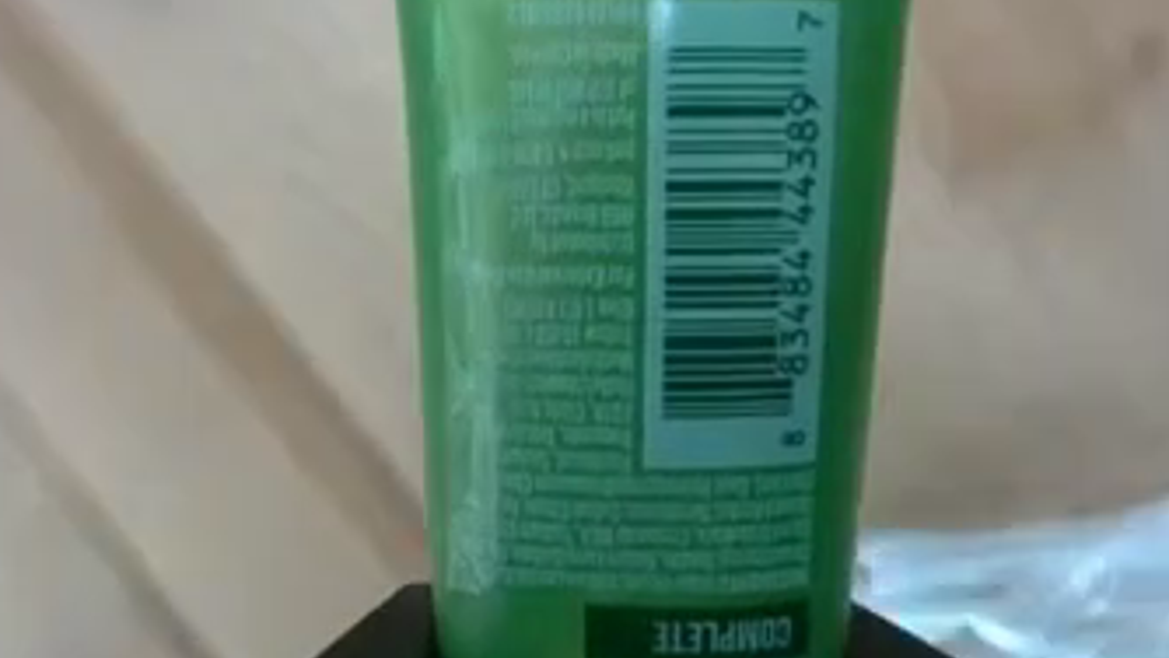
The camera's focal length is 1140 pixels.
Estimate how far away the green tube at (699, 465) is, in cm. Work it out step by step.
Physical span ≈ 3.1 cm
Opposite edges: (425, 465), (862, 465)
Span in pixels = 862 − 425 = 437 px
Depth = focal length × physical span / span in pixels = 1140 × 3.1 / 437 = 8.1 cm
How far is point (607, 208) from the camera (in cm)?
7.3
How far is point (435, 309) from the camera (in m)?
0.081
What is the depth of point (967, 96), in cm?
15.3
